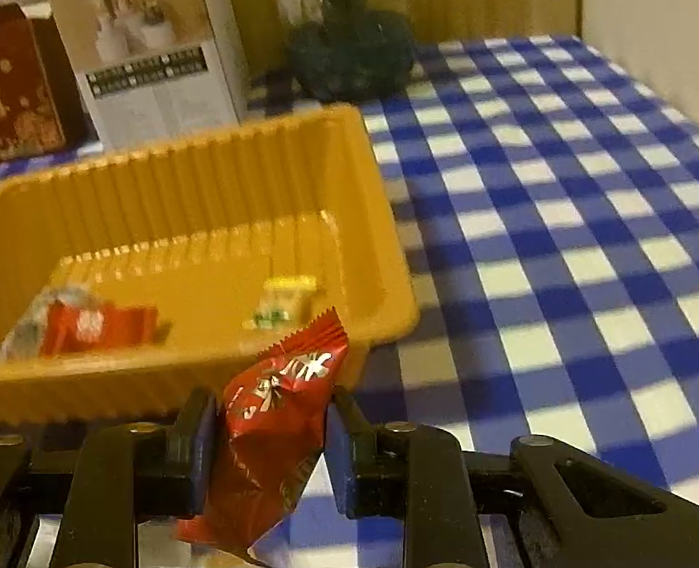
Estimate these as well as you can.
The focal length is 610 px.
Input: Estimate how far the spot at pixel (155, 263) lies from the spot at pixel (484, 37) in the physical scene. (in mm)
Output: ~466 mm
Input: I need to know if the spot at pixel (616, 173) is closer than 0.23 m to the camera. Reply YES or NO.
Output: NO
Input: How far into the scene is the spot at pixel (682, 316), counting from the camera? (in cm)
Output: It's roughly 31.4 cm from the lens.
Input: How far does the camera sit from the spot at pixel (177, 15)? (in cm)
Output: The camera is 46.5 cm from the spot at pixel (177, 15).
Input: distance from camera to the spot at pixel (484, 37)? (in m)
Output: 0.657 m or so.
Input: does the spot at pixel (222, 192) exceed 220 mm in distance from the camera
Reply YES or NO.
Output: YES
